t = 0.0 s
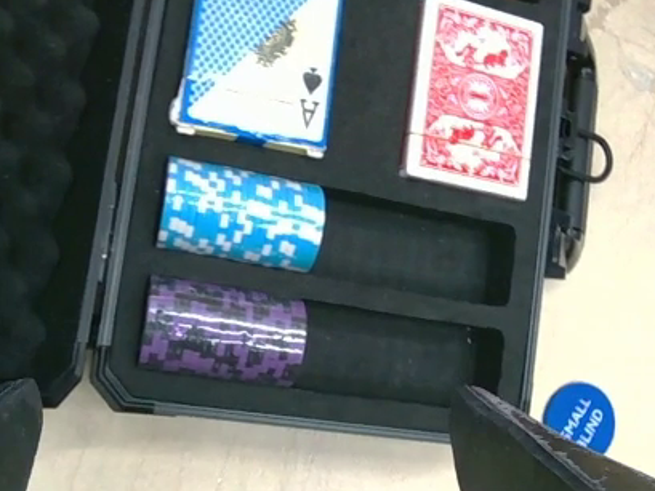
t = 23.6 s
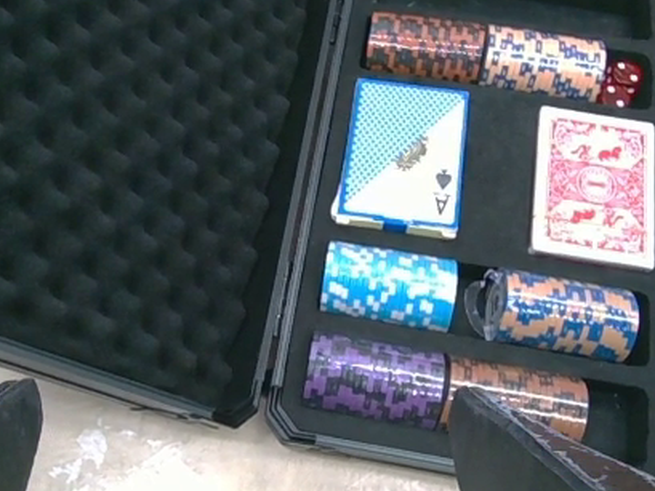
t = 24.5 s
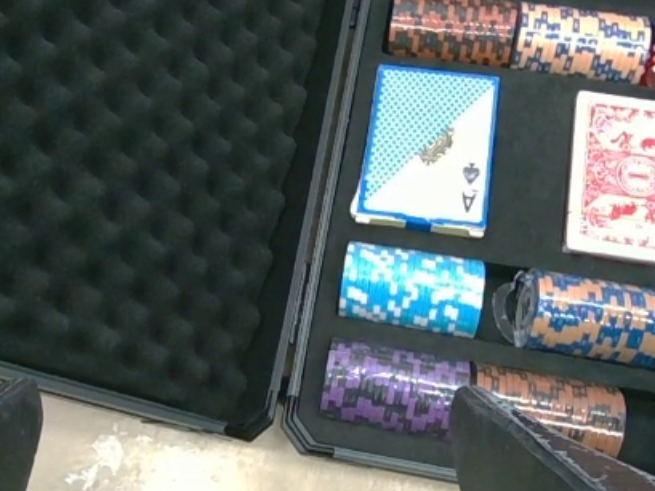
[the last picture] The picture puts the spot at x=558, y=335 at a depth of 13.1 inches.
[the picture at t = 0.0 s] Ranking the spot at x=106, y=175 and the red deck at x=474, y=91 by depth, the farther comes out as the red deck at x=474, y=91.
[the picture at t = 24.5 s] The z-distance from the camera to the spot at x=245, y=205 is 14.5 inches.
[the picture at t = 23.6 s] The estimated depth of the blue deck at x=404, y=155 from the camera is 16.0 inches.
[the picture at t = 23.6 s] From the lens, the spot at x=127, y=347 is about 12.9 inches away.
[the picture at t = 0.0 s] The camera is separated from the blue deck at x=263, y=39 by 12.0 inches.
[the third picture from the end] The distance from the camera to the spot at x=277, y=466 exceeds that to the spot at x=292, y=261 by 2.0 inches.
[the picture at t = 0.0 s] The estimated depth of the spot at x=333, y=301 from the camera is 12.3 inches.
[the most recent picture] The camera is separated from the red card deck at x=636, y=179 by 14.4 inches.
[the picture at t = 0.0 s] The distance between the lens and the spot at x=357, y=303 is 12.4 inches.
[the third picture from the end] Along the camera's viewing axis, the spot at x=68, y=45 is 11.1 inches out.
